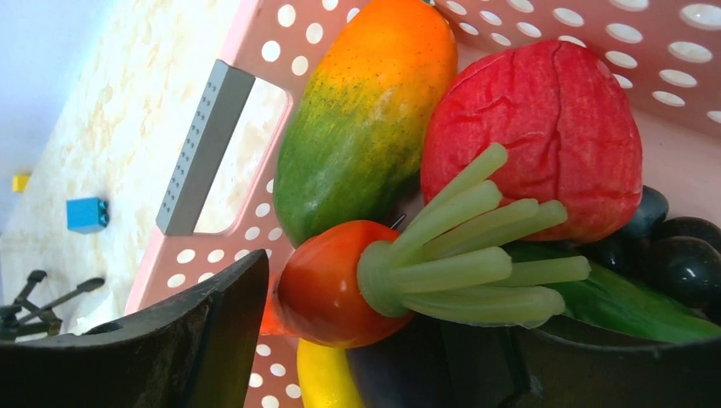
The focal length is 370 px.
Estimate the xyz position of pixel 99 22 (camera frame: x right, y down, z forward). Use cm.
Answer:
(-32.4, -22.8, 45.0)

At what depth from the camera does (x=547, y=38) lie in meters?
0.12

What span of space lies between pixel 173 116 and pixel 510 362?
0.34 m

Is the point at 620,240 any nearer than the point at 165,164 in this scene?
Yes

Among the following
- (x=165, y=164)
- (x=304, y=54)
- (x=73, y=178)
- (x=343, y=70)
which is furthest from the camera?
(x=73, y=178)

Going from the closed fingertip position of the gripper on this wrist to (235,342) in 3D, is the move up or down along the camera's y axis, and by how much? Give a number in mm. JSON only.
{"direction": "down", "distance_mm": 19}

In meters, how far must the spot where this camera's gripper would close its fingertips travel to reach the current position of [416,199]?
0.04

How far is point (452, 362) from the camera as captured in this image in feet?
0.39

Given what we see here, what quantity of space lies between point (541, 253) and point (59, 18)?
0.58 meters

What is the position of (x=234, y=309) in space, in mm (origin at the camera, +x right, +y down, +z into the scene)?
(-36, 29, 104)

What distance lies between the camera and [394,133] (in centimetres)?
13.6

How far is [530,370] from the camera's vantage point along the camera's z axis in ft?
0.22

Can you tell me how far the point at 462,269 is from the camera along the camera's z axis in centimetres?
7.6

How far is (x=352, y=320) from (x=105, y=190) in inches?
16.13

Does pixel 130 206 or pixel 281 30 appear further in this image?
pixel 130 206

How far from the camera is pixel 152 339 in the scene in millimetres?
64

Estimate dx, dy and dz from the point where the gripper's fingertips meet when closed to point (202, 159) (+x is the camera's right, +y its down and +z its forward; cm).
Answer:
(-6.3, -4.0, 0.7)

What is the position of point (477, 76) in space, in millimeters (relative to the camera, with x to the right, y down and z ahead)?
(34, -38, 108)

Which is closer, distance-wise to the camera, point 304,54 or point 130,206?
point 304,54

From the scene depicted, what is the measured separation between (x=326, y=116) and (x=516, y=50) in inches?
2.71

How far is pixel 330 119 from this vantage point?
140mm

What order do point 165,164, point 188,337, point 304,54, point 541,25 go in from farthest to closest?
1. point 165,164
2. point 304,54
3. point 541,25
4. point 188,337

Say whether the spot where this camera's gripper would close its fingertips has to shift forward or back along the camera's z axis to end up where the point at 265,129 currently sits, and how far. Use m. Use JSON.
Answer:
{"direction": "forward", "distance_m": 0.103}

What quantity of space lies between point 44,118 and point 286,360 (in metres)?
0.58

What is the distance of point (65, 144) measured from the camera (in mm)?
481

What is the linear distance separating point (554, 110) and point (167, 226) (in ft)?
0.51

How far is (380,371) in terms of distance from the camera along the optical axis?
129 mm
